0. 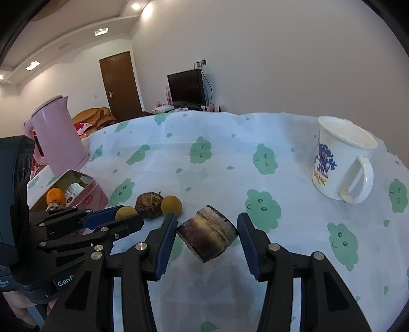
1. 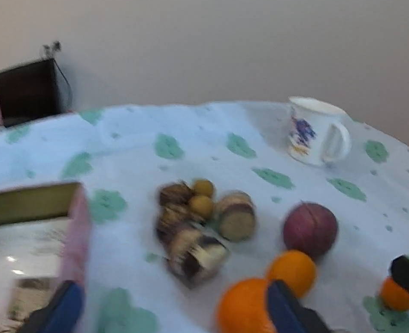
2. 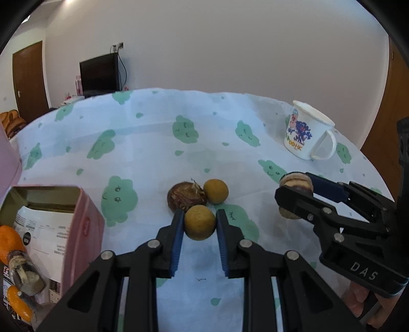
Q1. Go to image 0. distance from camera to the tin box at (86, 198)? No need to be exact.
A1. About 7 inches

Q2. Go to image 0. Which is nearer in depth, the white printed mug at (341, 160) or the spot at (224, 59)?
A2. The white printed mug at (341, 160)

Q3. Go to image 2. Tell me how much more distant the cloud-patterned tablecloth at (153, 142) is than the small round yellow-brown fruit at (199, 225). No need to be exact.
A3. About 5 inches

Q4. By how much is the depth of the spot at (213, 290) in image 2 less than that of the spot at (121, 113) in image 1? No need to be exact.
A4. 13 inches

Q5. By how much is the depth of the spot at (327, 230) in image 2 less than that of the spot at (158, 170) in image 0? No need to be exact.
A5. 8 inches

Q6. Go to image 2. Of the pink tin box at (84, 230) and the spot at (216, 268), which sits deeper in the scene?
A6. The spot at (216, 268)

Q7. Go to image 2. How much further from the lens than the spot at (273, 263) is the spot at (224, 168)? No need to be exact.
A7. About 6 inches

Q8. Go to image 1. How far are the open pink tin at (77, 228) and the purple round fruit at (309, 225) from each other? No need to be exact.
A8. About 7 inches

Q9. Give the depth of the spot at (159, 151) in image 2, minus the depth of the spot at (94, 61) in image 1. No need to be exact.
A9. -50 inches

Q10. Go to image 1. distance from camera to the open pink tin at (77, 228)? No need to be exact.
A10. About 7 inches

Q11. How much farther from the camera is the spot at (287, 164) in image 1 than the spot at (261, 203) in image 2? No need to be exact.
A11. 9 inches

